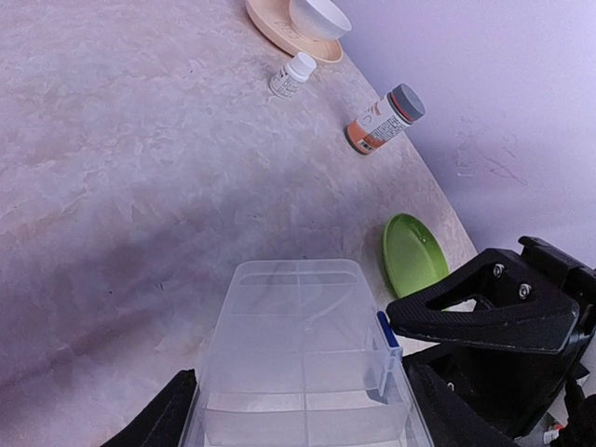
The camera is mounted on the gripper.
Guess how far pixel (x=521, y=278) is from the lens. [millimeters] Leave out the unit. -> 123
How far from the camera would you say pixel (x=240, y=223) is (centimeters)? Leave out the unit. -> 27.9
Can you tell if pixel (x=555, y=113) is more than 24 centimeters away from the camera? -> yes
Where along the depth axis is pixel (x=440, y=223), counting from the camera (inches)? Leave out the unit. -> 21.1
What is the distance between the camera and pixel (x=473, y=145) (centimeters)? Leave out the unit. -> 60.7
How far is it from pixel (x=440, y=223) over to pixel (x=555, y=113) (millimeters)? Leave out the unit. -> 333
